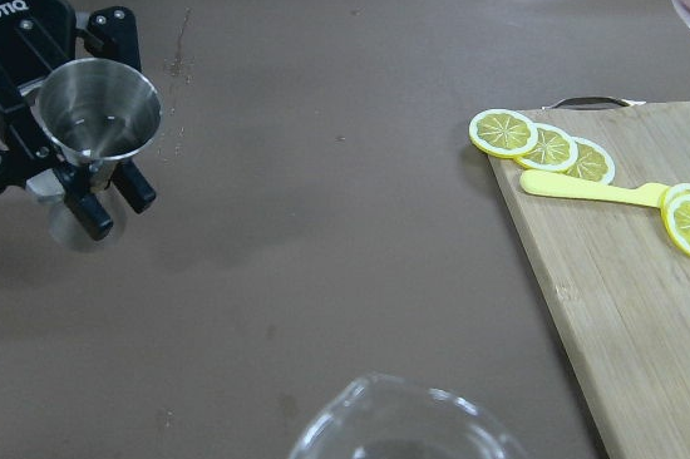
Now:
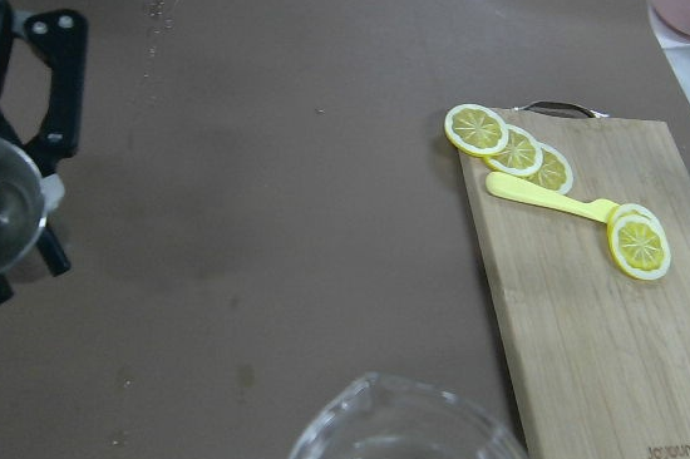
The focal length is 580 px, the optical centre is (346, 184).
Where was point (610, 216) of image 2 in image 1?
[662, 199]
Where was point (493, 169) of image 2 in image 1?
[526, 168]
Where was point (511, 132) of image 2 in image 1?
[540, 130]
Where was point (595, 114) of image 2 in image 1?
[629, 103]
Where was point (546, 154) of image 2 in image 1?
[581, 147]
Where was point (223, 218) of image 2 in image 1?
[254, 250]
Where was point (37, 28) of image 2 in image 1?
moved
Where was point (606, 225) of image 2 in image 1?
[659, 209]
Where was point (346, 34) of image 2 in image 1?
[361, 64]
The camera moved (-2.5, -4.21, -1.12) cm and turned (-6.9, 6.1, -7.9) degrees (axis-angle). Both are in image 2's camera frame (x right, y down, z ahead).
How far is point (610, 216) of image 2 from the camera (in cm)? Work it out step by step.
Same point in image 1: (662, 199)
Lens distortion: small
With the camera's turn undone = (662, 199) rotated by (6.9, -6.1, 7.9) degrees = (586, 167)
Parallax in y = 167 − 216 = -49 px
Pixels from centre = 167 − 184 = -17 px
Depth = (focal length × move down − pixels from centre × move ahead) / parallax = (580 × (-4.21) − (-17) × (-1.12)) / (-49) = (-2441.8 − 19.04) / (-49) = -2460.84 / (-49) = 50.2 cm
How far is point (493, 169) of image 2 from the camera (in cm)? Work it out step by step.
Same point in image 1: (526, 168)
Lens distortion: small
With the camera's turn undone = (526, 168) rotated by (6.9, -6.1, 7.9) degrees = (467, 119)
Parallax in y = 119 − 169 = -50 px
Pixels from centre = 119 − 184 = -65 px
Depth = (focal length × move down − pixels from centre × move ahead) / parallax = (580 × (-4.21) − (-65) × (-1.12)) / (-50) = (-2441.8 − 72.8) / (-50) = -2514.6 / (-50) = 50.3 cm
